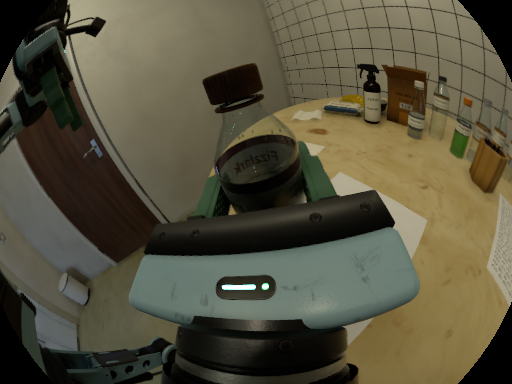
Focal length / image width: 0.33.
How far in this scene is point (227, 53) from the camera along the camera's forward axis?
1024 mm

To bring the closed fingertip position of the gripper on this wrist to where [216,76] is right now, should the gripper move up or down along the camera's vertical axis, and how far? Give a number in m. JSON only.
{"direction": "up", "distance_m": 0.023}

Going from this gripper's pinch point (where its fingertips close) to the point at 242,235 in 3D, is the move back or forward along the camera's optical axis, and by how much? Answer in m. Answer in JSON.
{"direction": "back", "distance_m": 0.088}

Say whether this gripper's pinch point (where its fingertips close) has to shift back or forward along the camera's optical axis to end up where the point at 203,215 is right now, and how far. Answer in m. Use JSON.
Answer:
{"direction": "back", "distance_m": 0.058}

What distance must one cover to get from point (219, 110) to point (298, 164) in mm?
55

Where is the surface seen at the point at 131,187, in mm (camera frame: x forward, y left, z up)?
(1101, 1009, 36)

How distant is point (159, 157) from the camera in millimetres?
1174

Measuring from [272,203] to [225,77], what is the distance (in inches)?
2.85

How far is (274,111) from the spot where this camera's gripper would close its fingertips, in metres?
1.575

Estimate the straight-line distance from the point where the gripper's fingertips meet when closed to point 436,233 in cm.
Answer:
30.5

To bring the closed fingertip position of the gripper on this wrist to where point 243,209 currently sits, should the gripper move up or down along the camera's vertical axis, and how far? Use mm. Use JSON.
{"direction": "down", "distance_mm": 42}

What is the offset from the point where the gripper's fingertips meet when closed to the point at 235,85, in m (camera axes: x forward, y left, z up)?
(-0.082, 0.016, 0.019)

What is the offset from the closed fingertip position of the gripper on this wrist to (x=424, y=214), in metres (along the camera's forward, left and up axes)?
(0.037, -0.289, -0.070)

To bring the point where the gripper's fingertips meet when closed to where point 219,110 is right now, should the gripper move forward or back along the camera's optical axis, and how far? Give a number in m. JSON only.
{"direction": "back", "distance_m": 0.070}

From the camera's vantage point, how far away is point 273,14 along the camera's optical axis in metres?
0.890

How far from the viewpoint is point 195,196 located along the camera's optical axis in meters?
1.514

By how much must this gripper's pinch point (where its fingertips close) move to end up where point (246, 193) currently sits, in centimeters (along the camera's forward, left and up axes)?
(-5.6, 1.2, -3.2)

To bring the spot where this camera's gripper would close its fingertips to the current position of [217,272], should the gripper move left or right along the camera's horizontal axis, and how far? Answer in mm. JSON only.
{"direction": "left", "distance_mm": 20}

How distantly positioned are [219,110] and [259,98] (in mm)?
22

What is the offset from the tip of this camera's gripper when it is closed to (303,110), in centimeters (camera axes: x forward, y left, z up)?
(54.7, -21.4, 34.8)
